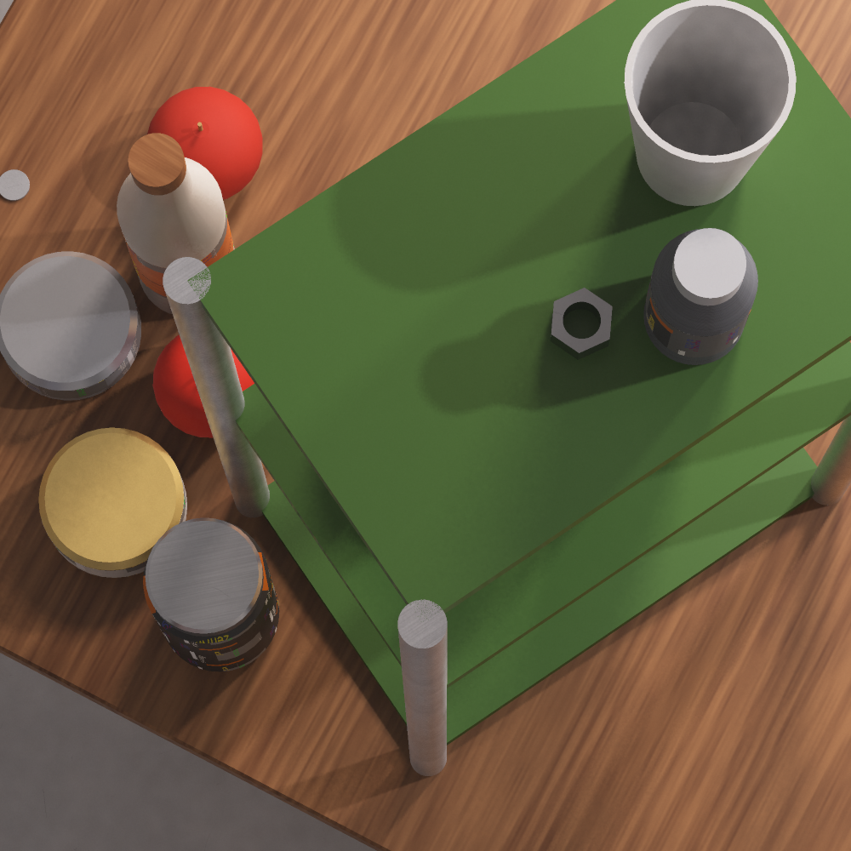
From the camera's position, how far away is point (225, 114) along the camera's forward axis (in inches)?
78.59

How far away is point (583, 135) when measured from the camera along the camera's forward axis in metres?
1.51

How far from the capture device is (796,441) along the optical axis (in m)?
1.74

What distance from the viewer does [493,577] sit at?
1.47 meters

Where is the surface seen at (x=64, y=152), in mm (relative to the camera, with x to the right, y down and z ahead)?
(-219, -166, 2055)

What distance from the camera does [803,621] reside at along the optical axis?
78.47 inches

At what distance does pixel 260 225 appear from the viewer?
204.5 centimetres

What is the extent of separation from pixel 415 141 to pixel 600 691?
0.56 m

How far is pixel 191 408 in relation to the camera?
196.7cm

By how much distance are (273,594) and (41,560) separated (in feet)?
0.53

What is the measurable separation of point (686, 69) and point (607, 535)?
1.098 ft

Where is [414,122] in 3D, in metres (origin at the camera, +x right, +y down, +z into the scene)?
(-0.007, -0.184, 2.058)

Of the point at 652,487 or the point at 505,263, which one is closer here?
the point at 505,263

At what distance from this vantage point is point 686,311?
141.9 centimetres

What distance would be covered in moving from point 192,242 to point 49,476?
0.18 metres

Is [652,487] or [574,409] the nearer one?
[574,409]
